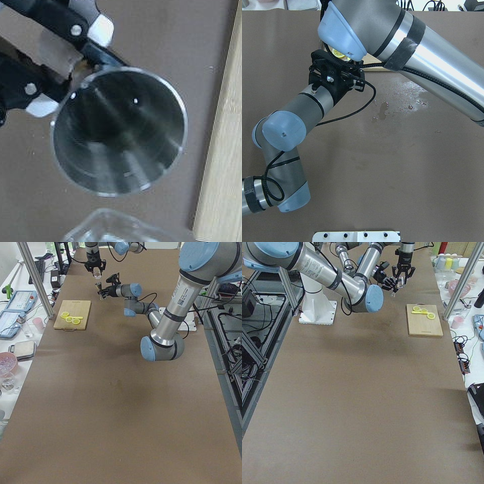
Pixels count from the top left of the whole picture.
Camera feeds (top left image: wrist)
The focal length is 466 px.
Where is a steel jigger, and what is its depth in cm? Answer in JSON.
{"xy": [119, 132], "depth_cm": 18.8}
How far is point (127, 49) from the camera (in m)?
0.450
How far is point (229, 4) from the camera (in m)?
0.436
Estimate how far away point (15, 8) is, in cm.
18.0
